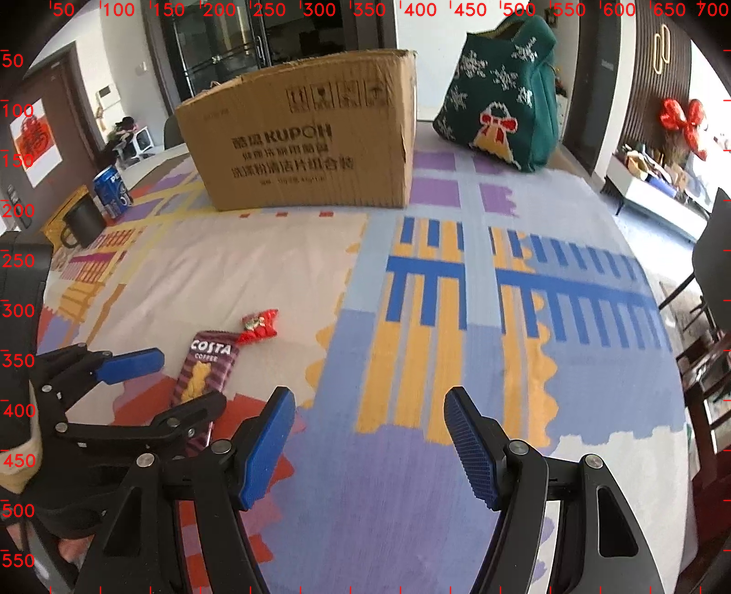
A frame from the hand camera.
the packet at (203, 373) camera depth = 164 mm
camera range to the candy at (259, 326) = 179 mm
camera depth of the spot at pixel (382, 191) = 245 mm
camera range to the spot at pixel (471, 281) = 201 mm
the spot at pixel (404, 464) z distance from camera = 134 mm
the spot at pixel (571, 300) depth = 183 mm
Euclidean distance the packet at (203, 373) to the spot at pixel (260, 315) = 57 mm
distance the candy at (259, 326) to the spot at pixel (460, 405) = 137 mm
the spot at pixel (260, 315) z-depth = 187 mm
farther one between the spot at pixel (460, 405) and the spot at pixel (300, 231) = the spot at pixel (300, 231)
